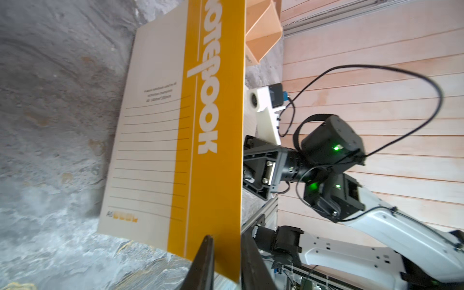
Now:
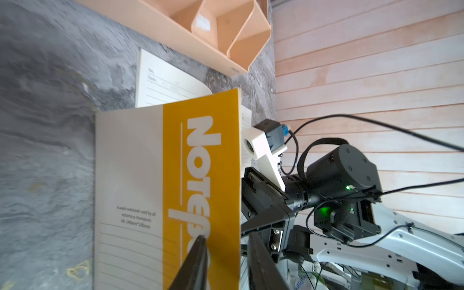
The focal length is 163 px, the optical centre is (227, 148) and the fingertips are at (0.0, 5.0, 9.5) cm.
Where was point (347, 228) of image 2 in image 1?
[334, 201]
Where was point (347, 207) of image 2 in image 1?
[334, 176]
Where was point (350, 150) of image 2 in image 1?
[340, 121]
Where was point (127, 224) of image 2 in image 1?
[151, 101]
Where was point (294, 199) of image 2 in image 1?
[287, 164]
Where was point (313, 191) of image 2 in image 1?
[306, 160]
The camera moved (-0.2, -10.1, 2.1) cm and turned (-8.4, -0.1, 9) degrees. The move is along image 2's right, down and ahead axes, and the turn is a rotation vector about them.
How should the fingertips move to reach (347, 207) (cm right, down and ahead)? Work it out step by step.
Same point in image 1: (334, 176)
Lens distortion: small
With the camera's turn undone = (334, 176) rotated by (8.4, 0.1, -9) degrees = (335, 135)
Disparity in y = 135 - 207 = -72 px
Pixels from centre = 135 - 148 = -13 px
Depth = (focal length * move down - pixels from centre * move ahead) / disparity = (163 * (-10.1) - (-13) * 2.1) / (-72) = (-1646.3 - (-27.3)) / (-72) = -1619 / (-72) = 22.5 cm
Right of the camera ~ 16.6 cm
Down from the camera ~ 7.7 cm
From the fingertips = (right, down, depth) - fingertips = (16.6, 7.7, 22.5) - (0.0, 5.0, 9.5) = (16.6, 2.7, 13.0) cm
Would closing now pinch that exact spot? no
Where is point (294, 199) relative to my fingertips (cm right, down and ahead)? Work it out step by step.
Same point in image 1: (287, 164)
Lens distortion: small
With the camera's turn undone = (287, 164) rotated by (8.4, 0.1, -9) degrees = (287, 131)
Disparity in y = 131 - 199 = -68 px
Pixels from centre = 131 - 148 = -17 px
Depth = (focal length * move down - pixels from centre * move ahead) / disparity = (163 * (-10.1) - (-17) * 2.1) / (-68) = (-1646.3 - (-35.7)) / (-68) = -1610.6 / (-68) = 23.7 cm
Right of the camera ~ 9.7 cm
Down from the camera ~ 7.0 cm
From the fingertips = (right, down, depth) - fingertips = (9.7, 7.0, 23.7) - (0.0, 5.0, 9.5) = (9.7, 2.0, 14.2) cm
Would closing now pinch that exact spot? no
